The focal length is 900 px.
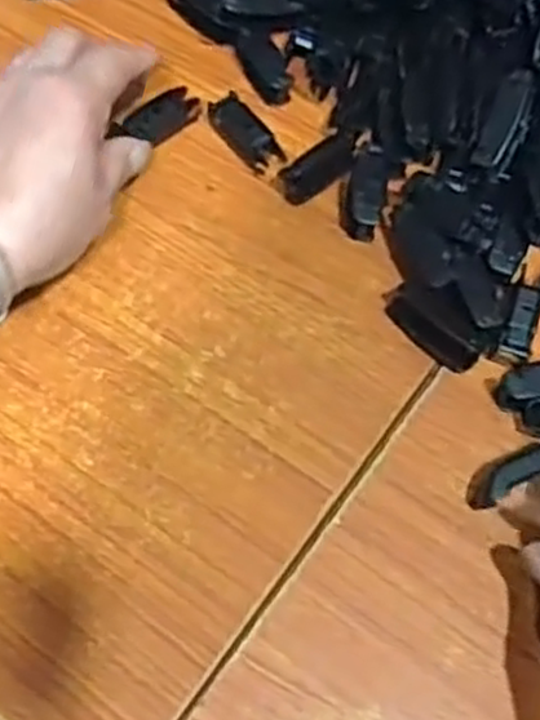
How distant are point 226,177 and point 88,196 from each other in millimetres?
103

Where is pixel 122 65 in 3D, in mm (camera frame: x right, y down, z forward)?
(-67, -132, 407)

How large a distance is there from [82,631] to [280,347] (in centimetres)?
15.8

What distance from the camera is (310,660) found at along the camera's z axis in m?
0.360

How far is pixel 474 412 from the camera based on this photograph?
42.1 centimetres

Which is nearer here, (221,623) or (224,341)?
(221,623)

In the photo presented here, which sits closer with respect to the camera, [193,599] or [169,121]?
[193,599]

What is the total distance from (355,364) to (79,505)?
14.3 cm

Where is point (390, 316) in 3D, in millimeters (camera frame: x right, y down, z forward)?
(57, -20, 436)

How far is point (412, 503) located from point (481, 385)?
0.068 m

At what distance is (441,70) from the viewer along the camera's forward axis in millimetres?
459

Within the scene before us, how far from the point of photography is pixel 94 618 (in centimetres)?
36.1

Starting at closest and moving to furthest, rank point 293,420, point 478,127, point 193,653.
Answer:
point 193,653, point 293,420, point 478,127

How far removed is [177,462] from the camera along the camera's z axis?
39.5 cm

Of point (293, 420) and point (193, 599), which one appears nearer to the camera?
point (193, 599)

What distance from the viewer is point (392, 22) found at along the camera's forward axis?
469 millimetres

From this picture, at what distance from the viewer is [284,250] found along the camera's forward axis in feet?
1.471

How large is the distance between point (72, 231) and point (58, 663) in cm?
18.1

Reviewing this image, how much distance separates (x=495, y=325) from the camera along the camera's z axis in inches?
16.58

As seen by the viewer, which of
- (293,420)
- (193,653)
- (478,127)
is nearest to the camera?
(193,653)

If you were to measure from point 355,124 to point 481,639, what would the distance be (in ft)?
0.865

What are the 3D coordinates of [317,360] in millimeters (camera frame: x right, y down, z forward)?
(21, 1, 424)

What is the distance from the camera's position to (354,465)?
1.315 ft
